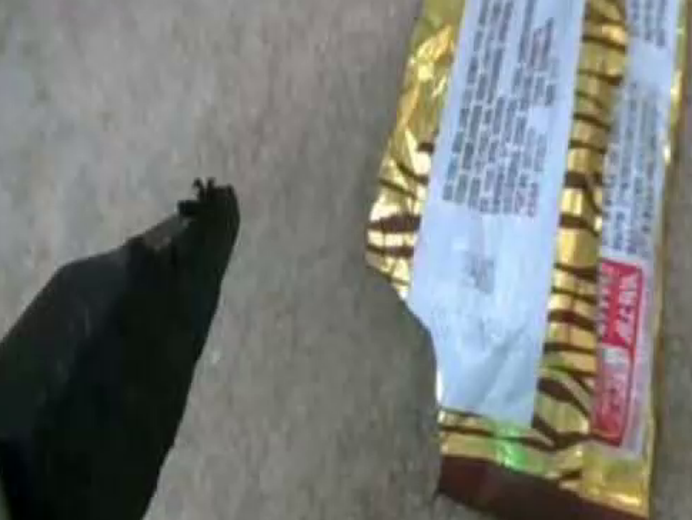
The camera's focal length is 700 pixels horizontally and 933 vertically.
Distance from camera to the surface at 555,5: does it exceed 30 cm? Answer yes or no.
No.

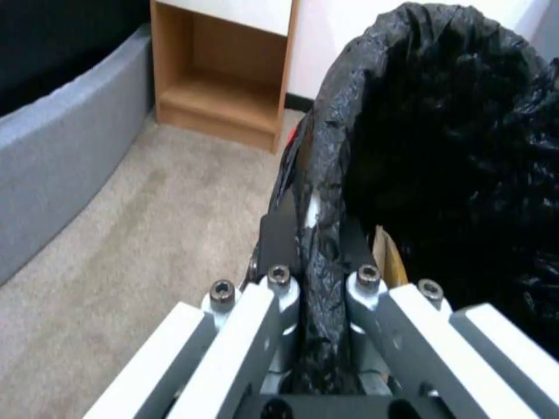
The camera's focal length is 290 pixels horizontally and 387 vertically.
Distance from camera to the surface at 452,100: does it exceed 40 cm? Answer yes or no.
No.

